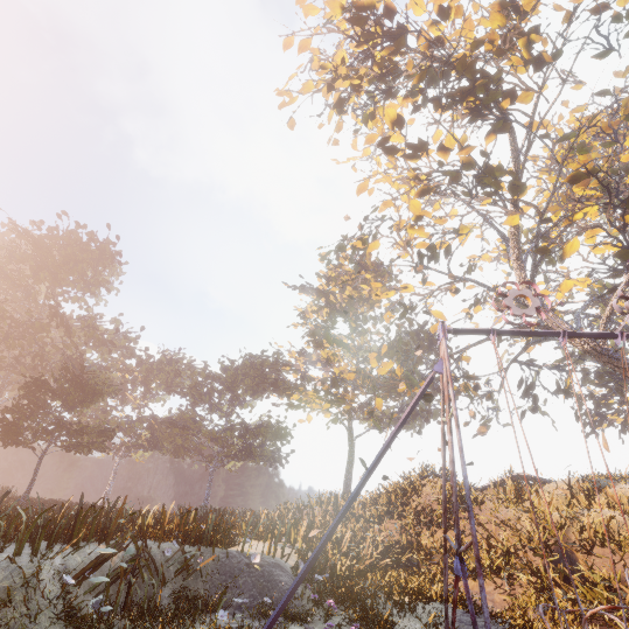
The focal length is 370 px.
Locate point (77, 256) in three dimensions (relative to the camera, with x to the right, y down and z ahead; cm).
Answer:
(-2421, -584, 3817)

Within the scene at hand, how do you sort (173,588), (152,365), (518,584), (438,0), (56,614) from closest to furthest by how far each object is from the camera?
(56,614)
(173,588)
(518,584)
(438,0)
(152,365)

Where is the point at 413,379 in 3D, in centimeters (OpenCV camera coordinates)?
(557, 373, 2089)

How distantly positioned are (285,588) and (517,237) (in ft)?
70.3

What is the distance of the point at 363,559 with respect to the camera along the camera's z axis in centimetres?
1226

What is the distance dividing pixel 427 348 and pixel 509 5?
3184cm

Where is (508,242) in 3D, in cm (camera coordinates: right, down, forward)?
(1157, -425, 2264)

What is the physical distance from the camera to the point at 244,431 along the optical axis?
3955cm

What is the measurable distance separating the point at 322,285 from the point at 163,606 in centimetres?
4052

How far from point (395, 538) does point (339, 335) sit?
34791 mm

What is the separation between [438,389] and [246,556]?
33.7m

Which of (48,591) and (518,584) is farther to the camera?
(518,584)

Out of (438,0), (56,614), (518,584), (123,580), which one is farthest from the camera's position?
(438,0)

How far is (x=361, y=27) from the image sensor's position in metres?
16.6

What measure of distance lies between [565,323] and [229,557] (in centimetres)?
1923

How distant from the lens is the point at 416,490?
20.7 m

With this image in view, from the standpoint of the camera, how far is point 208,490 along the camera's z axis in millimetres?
40150

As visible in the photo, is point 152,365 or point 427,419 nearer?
point 427,419

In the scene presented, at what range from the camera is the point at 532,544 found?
13487mm

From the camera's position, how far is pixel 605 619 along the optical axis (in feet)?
33.7

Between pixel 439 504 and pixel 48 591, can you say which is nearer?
pixel 48 591

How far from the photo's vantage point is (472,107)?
1783 centimetres

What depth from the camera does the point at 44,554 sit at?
21.5 feet
